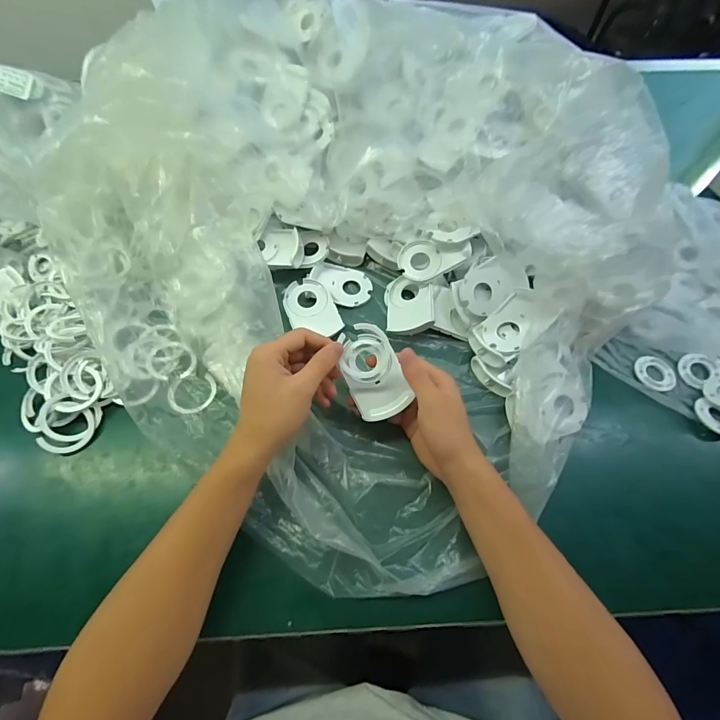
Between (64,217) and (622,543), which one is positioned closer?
(622,543)

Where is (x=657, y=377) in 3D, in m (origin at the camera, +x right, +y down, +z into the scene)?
(0.345, 0.020, 0.437)

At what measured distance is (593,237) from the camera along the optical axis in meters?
0.42

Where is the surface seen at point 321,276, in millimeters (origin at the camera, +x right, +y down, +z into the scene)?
(-50, -109, 490)

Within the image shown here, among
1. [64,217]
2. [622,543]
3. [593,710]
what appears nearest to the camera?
[593,710]

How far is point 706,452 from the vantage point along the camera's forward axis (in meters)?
0.41

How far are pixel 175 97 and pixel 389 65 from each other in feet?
0.94

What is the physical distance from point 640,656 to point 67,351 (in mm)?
575

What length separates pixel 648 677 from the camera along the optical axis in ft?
0.86

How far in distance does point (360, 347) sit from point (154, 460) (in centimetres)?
23.9

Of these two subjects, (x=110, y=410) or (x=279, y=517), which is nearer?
(x=279, y=517)

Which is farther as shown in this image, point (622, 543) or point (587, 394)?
point (587, 394)

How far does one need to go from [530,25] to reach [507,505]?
1.925 feet

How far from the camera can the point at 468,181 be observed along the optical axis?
37.6 cm

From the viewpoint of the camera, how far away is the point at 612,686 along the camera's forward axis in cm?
25.6

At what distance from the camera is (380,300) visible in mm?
482

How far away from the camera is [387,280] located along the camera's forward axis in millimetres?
500

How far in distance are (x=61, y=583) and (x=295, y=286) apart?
364 millimetres

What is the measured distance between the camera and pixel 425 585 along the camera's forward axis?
32.2cm

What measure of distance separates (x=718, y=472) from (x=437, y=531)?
0.32 m

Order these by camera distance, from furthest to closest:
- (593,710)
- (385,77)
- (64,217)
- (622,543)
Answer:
(385,77)
(64,217)
(622,543)
(593,710)

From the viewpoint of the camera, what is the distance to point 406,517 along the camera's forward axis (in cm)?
35.6

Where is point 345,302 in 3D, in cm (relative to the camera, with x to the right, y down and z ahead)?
(-1.8, -7.2, 47.2)
